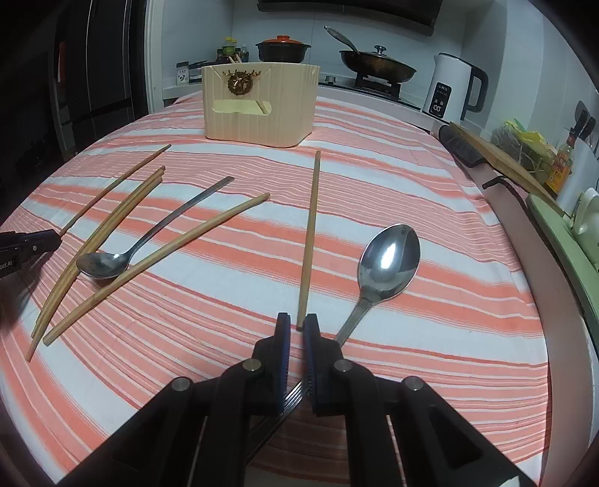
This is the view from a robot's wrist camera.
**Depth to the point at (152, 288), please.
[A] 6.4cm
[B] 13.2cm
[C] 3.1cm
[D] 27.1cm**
B

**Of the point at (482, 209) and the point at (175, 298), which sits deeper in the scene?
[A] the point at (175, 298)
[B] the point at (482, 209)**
B

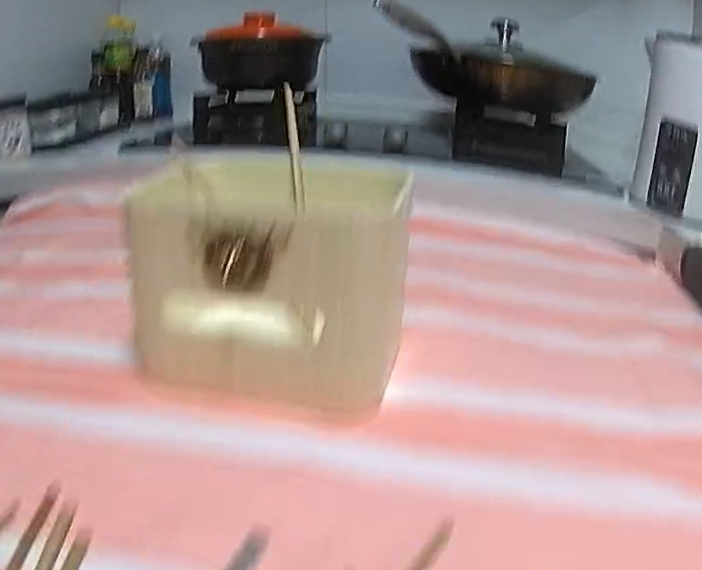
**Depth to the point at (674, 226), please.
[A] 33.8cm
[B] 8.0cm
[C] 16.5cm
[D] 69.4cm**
D

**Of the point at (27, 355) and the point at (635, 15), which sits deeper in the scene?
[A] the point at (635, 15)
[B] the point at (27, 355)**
A

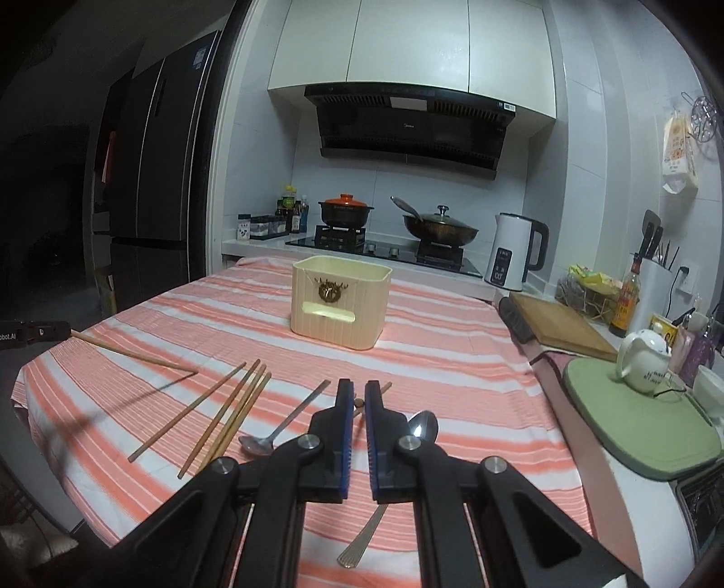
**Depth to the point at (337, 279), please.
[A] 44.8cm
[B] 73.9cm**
A

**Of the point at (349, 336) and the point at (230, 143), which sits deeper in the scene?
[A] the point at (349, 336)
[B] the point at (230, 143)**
B

